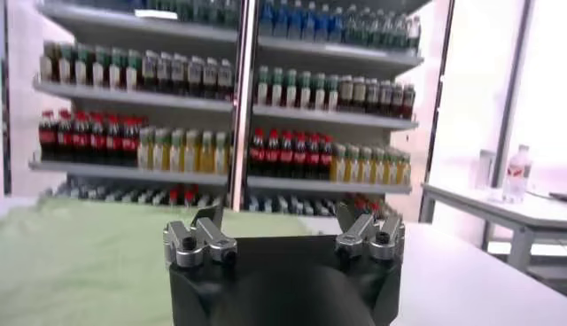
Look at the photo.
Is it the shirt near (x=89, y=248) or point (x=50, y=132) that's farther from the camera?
point (x=50, y=132)
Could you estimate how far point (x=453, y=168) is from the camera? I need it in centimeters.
231.7 cm
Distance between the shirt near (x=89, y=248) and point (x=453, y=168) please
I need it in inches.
97.9 in
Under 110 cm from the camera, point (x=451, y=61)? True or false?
false
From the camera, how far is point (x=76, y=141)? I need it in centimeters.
137.2 cm
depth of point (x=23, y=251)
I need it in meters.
0.389 m
